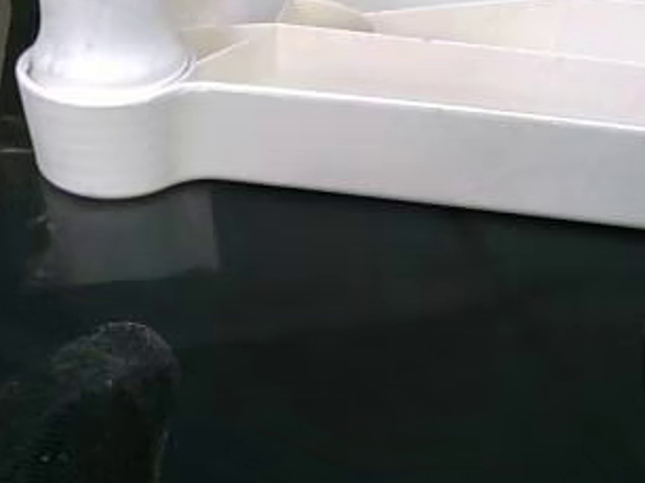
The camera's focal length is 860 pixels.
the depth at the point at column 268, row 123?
24.8 cm
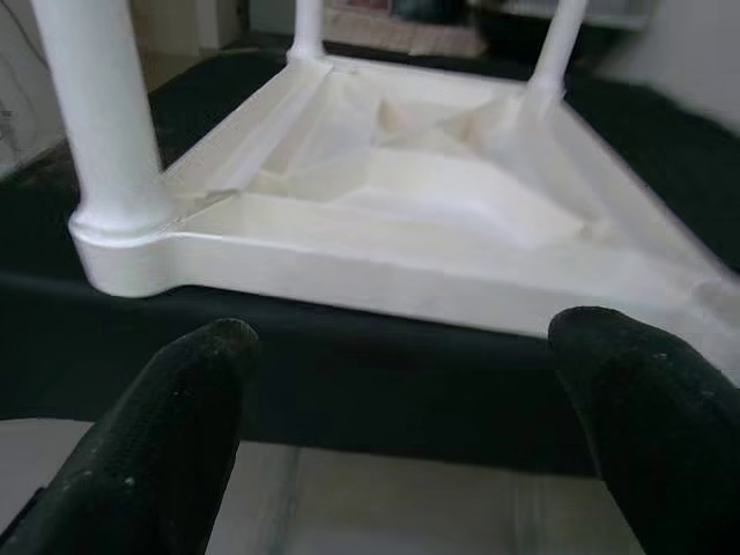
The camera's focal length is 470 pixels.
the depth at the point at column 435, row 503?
85.9 cm
